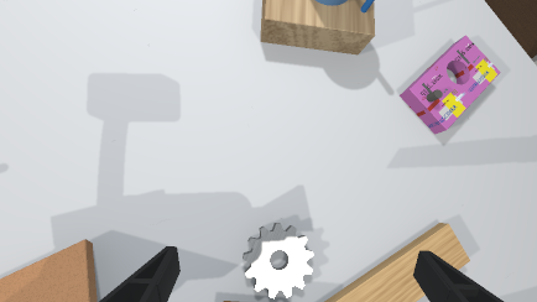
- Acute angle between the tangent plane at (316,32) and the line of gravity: 1°
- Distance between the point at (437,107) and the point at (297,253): 17.0 centimeters
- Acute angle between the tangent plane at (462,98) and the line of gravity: 90°
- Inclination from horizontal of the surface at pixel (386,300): 0°
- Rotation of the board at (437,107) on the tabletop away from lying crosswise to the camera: 42°
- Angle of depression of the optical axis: 75°
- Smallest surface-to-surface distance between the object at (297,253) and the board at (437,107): 14.9 centimeters
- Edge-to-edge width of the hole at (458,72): 2.3 centimeters
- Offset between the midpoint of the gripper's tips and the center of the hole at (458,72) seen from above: 22.1 centimeters
